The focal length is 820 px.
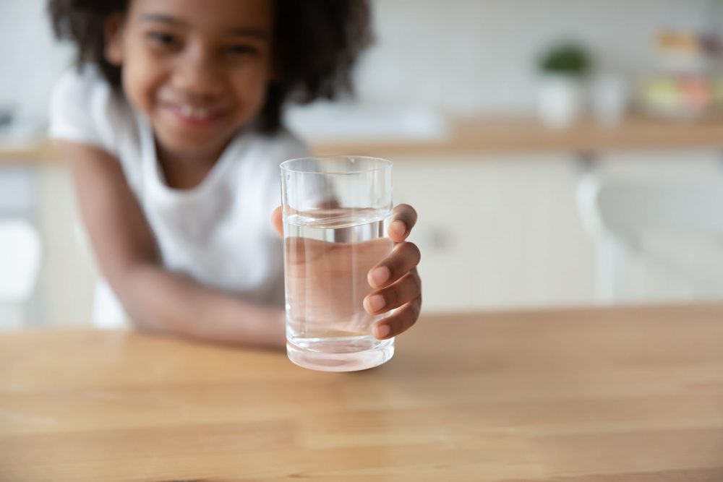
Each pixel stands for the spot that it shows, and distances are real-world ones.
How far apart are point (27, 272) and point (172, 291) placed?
0.40m

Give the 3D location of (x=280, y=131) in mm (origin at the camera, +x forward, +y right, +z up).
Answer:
(1368, -136, 182)

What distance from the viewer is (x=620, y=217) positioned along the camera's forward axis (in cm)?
149

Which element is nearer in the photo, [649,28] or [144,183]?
[144,183]

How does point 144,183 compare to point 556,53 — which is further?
point 556,53

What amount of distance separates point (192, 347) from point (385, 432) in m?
0.32

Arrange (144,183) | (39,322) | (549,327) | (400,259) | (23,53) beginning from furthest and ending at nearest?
(23,53) → (39,322) → (144,183) → (549,327) → (400,259)

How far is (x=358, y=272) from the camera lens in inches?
24.9

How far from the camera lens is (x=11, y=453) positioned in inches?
28.6

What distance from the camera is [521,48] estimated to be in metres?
2.88

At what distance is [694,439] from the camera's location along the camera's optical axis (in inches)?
29.3

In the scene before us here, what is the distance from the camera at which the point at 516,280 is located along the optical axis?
2.46m

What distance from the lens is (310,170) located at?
2.13ft

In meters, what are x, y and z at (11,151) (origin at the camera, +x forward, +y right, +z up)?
(2.13, -0.91, 0.23)

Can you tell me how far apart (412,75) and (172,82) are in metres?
1.90

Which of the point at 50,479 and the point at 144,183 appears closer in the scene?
the point at 50,479

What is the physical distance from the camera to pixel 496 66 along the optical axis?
9.50ft

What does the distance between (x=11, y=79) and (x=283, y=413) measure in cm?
232

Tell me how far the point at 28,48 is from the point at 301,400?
2293mm

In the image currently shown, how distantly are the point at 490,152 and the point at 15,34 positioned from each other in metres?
1.62

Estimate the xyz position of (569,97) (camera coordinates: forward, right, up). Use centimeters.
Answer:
(265, 67, 47)

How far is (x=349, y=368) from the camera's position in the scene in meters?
0.65

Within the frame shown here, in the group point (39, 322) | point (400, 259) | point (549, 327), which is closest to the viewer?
point (400, 259)
